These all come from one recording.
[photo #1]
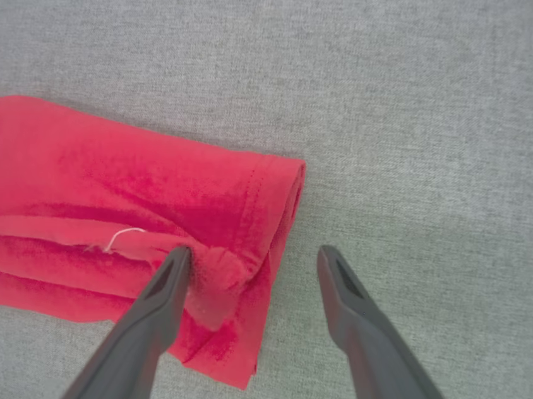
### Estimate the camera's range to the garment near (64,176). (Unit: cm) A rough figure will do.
around 14 centimeters

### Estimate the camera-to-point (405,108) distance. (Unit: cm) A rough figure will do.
around 15 centimeters

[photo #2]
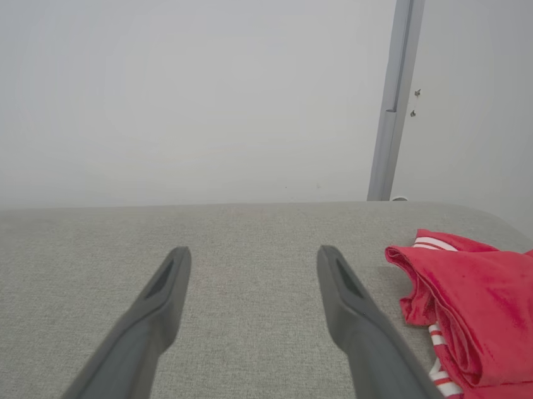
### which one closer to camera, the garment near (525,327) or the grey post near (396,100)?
the garment

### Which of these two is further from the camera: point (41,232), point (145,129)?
point (145,129)

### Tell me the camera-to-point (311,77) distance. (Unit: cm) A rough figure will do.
around 58 centimeters

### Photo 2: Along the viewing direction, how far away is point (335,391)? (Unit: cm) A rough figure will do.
around 21 centimeters

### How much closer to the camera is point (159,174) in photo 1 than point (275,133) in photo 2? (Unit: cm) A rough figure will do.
48 centimeters

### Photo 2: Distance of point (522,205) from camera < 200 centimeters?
yes

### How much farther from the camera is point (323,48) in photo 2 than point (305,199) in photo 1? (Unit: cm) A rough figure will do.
40 centimeters

